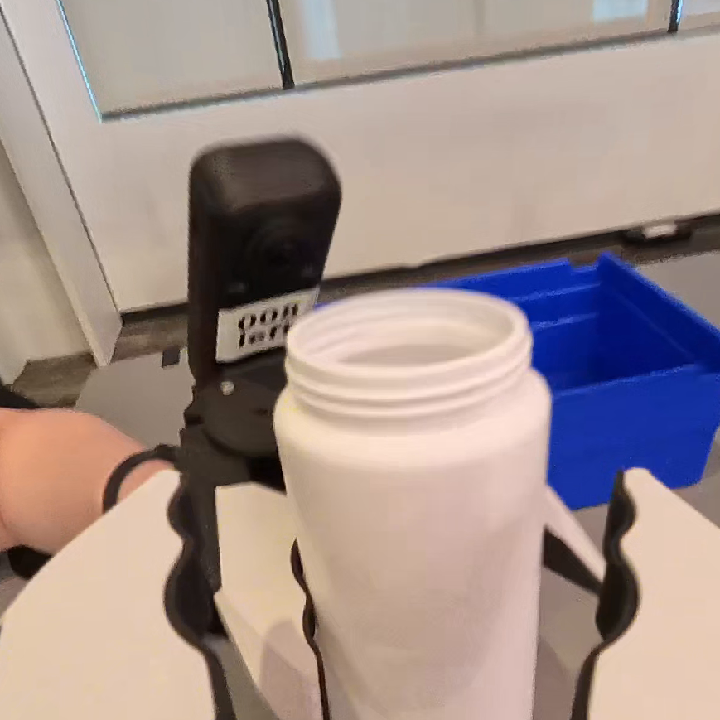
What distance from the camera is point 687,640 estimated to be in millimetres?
76

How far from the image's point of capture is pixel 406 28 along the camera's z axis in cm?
284.6

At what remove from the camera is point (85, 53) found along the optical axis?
2.76 m

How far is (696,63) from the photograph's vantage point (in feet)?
9.63

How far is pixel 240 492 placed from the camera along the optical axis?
0.713ft

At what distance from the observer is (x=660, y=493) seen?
0.361ft

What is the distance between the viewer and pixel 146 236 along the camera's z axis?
2.96m
